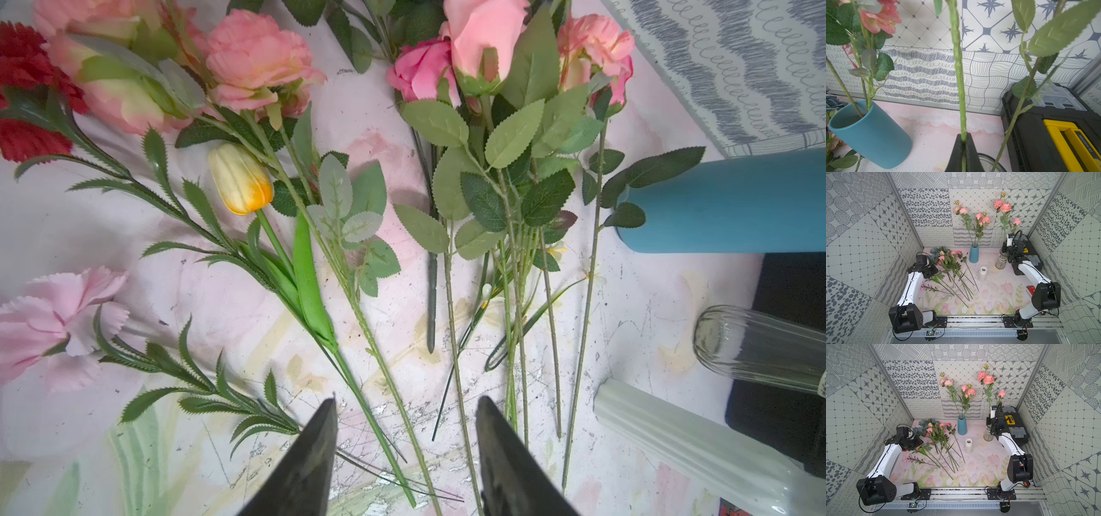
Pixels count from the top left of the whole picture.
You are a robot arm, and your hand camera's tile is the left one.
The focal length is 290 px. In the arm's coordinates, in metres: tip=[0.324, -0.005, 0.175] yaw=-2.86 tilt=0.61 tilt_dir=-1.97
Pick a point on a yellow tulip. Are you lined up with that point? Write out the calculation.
Yellow tulip: pixel (242, 179)
Where the gripper would land if lowered straight down: (330, 314)
Offset right in the picture ≈ -0.061 m
Offset up in the picture ≈ 0.093 m
Picture right, in the arm's axes = (cos(yaw), sin(yaw)) = (cos(-2.86), sin(-2.86)) = (-0.961, -0.278)
Picture up, in the arm's axes = (-sin(yaw), cos(yaw)) = (0.278, -0.961)
Move = offset right * picture right + offset up * picture up = -0.061 * (-0.961, -0.278) + 0.093 * (0.278, -0.961) = (0.084, -0.072) m
Target = tip + move = (0.324, -0.005) + (0.084, -0.072) = (0.408, -0.077) m
Length of the move = sqrt(0.084^2 + (-0.072)^2) = 0.111 m
Lined up (within 0.02 m)? 0.111 >= 0.02, so no
